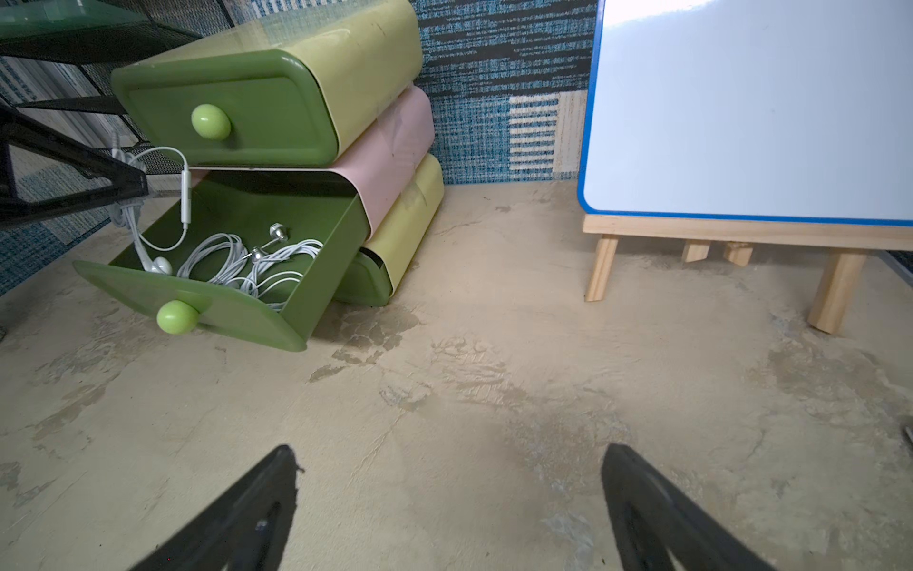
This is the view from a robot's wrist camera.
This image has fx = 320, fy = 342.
If this photo were printed and then turned round through a full circle, which side would the round pale green knob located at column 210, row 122 be on, left or right?

left

Would a small move of the gripper to the camera's right take it farther from the round pale green knob?

yes

